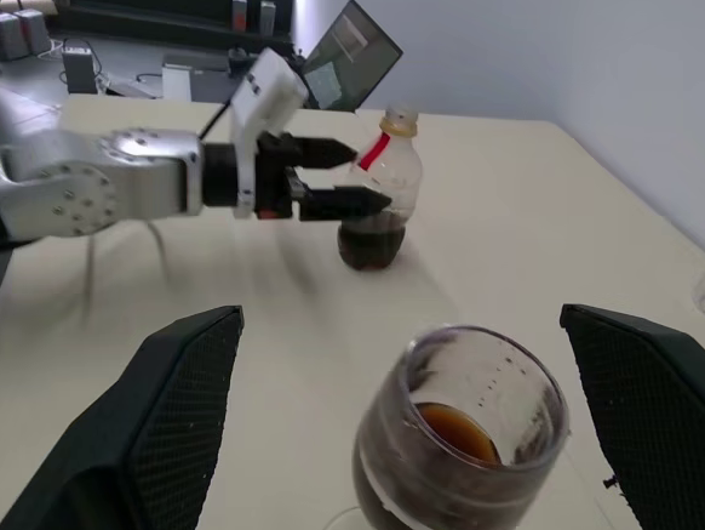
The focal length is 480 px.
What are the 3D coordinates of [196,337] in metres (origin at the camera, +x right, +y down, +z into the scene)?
(-0.026, 0.012, 0.079)

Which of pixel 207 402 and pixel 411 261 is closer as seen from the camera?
pixel 207 402

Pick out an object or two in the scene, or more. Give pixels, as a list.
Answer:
- brown drink (454, 434)

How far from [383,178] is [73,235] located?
238mm

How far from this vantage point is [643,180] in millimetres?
706

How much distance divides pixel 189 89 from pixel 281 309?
0.794 m

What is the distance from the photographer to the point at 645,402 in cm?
7.5

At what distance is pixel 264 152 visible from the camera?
34.6 centimetres

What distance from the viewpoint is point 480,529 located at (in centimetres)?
15.3

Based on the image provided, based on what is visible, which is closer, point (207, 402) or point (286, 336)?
point (207, 402)

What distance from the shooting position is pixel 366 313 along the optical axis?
1.366 ft

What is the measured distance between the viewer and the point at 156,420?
0.063m

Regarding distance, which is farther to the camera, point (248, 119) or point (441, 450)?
point (248, 119)

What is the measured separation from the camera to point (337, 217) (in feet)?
1.264

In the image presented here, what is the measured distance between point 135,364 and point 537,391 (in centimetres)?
13.8

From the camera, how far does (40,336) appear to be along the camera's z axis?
339mm

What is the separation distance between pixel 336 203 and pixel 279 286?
3.81 inches

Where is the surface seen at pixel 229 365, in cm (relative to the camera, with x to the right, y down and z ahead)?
(-2.4, 2.0, 9.4)
